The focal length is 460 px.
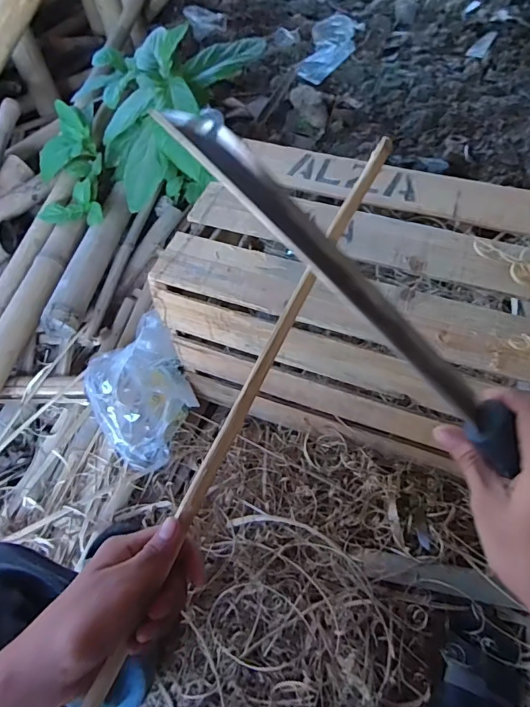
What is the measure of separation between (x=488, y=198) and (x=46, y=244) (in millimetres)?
917

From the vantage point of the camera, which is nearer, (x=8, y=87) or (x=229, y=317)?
(x=229, y=317)

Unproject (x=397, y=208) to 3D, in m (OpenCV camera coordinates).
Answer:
(0.196, -0.217, 0.690)

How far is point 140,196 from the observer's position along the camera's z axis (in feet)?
3.446

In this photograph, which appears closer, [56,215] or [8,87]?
[56,215]

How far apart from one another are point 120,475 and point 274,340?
0.572m

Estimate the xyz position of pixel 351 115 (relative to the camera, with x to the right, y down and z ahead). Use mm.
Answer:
(265, -739, 1420)

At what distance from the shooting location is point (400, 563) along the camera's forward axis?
687 mm

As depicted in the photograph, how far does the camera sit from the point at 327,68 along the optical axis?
1562 mm

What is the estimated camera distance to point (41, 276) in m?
0.996

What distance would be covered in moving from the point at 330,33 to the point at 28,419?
166.1cm

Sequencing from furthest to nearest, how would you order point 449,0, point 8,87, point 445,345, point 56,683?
point 449,0 → point 8,87 → point 445,345 → point 56,683

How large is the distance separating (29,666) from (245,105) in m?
1.618

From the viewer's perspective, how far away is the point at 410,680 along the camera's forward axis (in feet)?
2.135

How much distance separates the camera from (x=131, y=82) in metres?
1.122

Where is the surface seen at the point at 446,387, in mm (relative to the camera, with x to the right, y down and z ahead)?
(115, 21, 299)

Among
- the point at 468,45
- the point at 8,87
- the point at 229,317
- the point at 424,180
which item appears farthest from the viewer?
the point at 468,45

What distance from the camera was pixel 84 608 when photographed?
0.916ft

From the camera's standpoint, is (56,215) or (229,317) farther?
(56,215)

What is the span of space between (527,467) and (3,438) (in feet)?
2.865

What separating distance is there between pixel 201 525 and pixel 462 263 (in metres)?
0.580

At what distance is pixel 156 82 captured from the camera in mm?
989

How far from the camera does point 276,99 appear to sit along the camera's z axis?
1460mm
